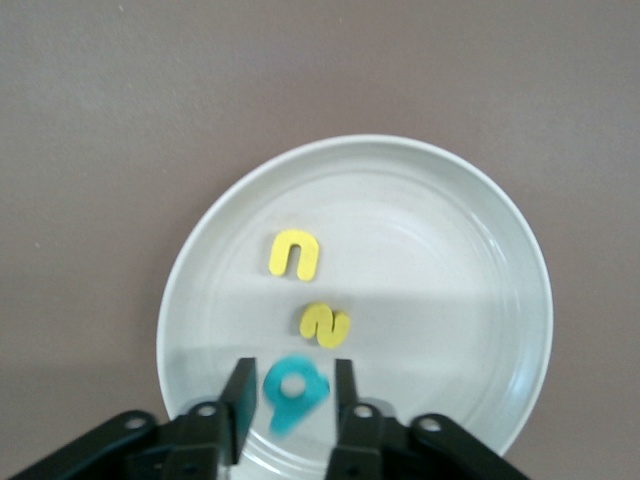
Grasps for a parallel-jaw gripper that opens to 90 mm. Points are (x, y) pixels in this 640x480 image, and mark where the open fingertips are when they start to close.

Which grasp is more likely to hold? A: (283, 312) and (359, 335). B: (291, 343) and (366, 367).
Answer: A

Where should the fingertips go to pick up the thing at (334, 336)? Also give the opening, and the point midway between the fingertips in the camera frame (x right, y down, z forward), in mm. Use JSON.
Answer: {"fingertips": [[282, 343], [362, 300]], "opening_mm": 47, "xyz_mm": [0, 42, 201]}

